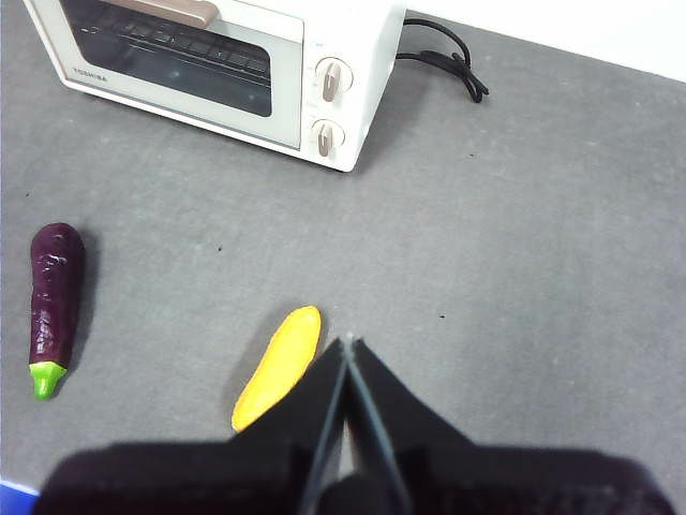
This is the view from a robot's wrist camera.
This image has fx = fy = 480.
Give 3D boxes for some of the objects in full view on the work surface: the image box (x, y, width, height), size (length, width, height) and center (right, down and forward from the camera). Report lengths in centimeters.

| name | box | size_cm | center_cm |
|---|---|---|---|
| purple eggplant | [29, 223, 57, 176] | [15.7, 3.8, 4.1] | [-25.6, 4.5, 44.5] |

